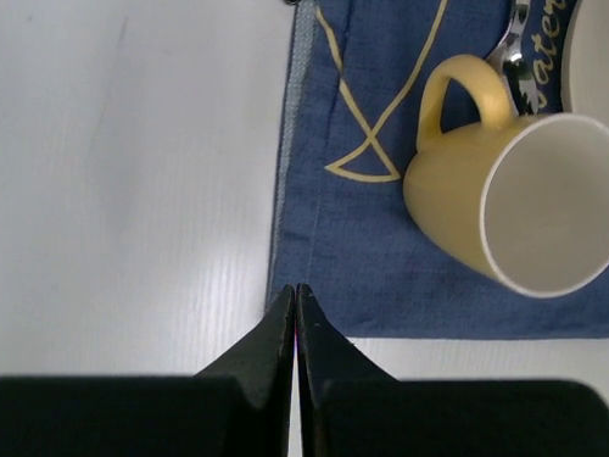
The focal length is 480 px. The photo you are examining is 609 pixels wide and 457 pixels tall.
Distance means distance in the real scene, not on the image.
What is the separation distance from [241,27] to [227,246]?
0.123m

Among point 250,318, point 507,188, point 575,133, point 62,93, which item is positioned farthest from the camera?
point 250,318

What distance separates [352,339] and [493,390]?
277mm

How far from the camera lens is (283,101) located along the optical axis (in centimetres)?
27.5

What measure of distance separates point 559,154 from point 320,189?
126 mm

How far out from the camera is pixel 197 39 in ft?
0.848

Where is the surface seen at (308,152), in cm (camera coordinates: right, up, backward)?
(0.2, 4.4, -27.7)

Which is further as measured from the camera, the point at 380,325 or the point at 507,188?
the point at 380,325

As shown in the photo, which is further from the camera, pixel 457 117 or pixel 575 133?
pixel 457 117

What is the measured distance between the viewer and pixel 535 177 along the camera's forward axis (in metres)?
0.254

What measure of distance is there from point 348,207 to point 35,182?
0.174 metres

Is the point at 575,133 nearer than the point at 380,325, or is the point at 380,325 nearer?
the point at 575,133

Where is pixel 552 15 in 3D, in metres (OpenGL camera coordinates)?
(0.153, 0.132, -0.296)

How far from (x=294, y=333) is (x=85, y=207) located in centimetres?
19.6

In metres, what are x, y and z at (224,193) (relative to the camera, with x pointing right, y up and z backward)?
(-0.046, 0.020, -0.275)

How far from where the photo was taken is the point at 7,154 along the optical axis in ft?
0.809

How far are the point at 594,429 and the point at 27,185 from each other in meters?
0.278

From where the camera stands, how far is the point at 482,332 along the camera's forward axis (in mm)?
314

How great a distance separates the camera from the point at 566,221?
24.0 centimetres

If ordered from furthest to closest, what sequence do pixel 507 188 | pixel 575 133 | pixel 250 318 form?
pixel 250 318 → pixel 507 188 → pixel 575 133

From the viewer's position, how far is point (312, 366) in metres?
0.084

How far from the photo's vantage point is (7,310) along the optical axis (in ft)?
0.850

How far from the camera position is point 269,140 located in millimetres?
277
